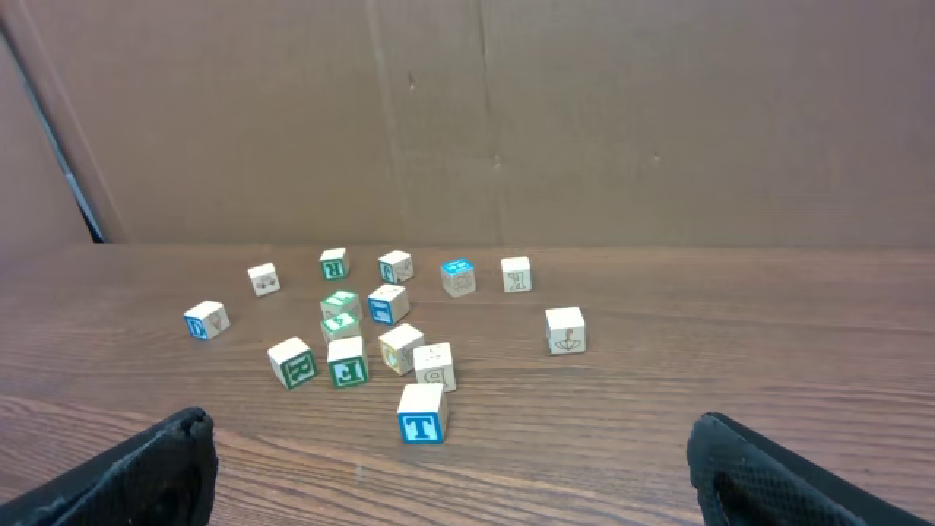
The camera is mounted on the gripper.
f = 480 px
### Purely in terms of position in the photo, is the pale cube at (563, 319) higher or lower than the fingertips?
Higher.

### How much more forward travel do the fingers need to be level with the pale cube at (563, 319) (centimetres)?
Around 28.2 cm.

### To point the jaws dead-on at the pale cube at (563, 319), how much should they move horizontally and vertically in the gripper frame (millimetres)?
Right by 85 mm, then down by 145 mm.

